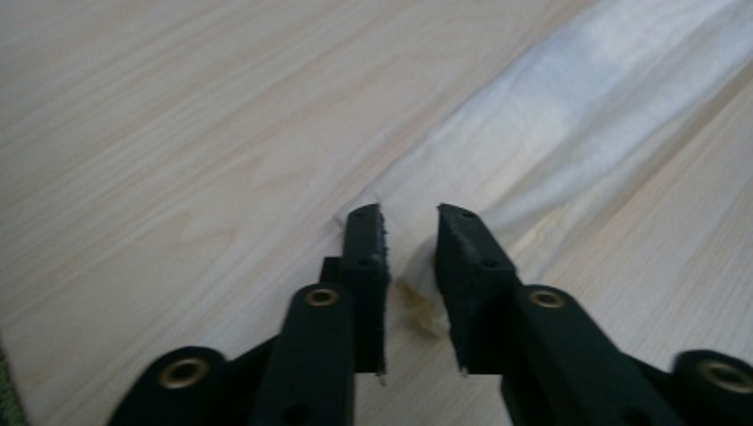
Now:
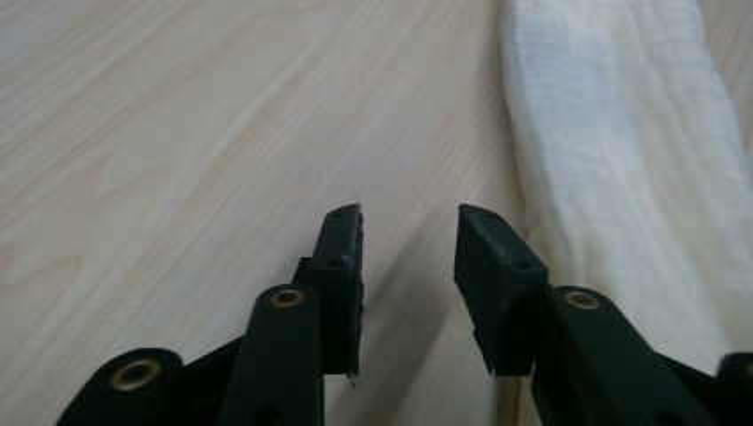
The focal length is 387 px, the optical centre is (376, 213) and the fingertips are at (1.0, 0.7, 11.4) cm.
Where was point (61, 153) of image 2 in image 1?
[230, 147]
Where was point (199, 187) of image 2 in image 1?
[333, 192]
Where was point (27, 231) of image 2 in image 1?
[199, 203]
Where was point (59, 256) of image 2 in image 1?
[220, 227]
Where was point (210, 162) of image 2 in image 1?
[344, 173]
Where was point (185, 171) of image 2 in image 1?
[323, 177]
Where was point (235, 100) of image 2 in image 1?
[370, 125]
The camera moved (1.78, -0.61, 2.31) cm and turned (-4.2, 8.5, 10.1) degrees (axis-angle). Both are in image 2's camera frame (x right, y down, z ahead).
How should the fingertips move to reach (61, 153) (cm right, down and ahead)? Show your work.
Same point in image 1: (230, 147)
Lens distortion: small
With the camera's turn undone = (230, 147) rotated by (4.2, -8.5, -10.1) degrees = (145, 146)
Parallax in x = 145 - 61 = 84 px
Pixels from centre = 145 - 376 = -231 px
Depth = (focal length × move right - pixels from centre × move ahead) / parallax = (387 × 1.78 - (-231) × 2.31) / 84 = (688.86 - (-533.61)) / 84 = 1222.47 / 84 = 14.6 cm
Right of the camera ≈ -12.1 cm
Down from the camera ≈ -2.3 cm
Offset = (right, down, depth) - fingertips = (-12.1, -2.3, 14.6) - (1.0, 0.7, 11.4) = (-13.1, -3.0, 3.2) cm
Between the fingers? no
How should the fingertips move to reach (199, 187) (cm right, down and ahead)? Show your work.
Same point in image 1: (333, 192)
Lens distortion: small
With the camera's turn undone = (333, 192) rotated by (4.2, -8.5, -10.1) degrees = (268, 176)
Parallax in x = 268 - 199 = 69 px
Pixels from centre = 268 - 376 = -108 px
Depth = (focal length × move right - pixels from centre × move ahead) / parallax = (387 × 1.78 - (-108) × 2.31) / 69 = (688.86 - (-249.48)) / 69 = 938.34 / 69 = 13.6 cm
Right of the camera = (x - centre x) × depth / focal length = (199 - 376) × 13.6 / 387 = -6.2 cm
Down from the camera = (y - centre y) × depth / focal length = (187 - 213) × 13.6 / 387 = -0.9 cm
Offset = (right, down, depth) - fingertips = (-6.2, -0.9, 13.6) - (1.0, 0.7, 11.4) = (-7.2, -1.6, 2.2) cm
Between the fingers? no
